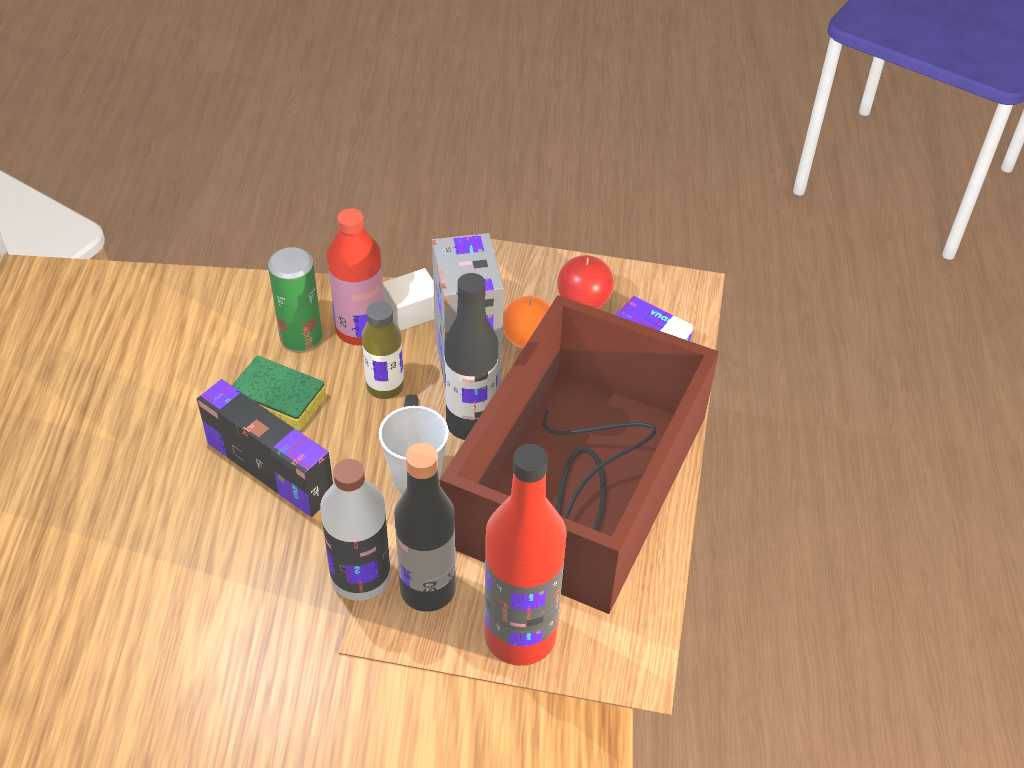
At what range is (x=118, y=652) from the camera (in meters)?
1.34

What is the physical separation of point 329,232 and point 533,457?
1.95 meters

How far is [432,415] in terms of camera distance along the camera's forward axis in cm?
145.4

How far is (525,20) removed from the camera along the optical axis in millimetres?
3565

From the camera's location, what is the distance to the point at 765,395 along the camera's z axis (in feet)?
8.84

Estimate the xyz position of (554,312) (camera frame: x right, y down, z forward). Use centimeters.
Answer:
(4.9, -8.3, 150.4)

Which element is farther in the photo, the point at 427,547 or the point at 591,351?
the point at 591,351

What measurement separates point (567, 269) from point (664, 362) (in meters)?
0.21

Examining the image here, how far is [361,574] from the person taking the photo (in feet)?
4.42

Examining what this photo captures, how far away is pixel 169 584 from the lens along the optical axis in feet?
4.58

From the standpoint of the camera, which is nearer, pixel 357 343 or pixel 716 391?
pixel 357 343

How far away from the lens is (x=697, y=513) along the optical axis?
2.50 metres

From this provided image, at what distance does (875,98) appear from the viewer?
337.2cm

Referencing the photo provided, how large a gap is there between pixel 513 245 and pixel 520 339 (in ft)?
0.68

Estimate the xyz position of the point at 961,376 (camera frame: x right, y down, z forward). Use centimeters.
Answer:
(94.8, -1.6, 274.4)

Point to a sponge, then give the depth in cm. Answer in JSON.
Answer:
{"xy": [282, 390], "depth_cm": 153.9}

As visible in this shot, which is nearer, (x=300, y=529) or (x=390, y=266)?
(x=300, y=529)

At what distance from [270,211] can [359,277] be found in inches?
61.51
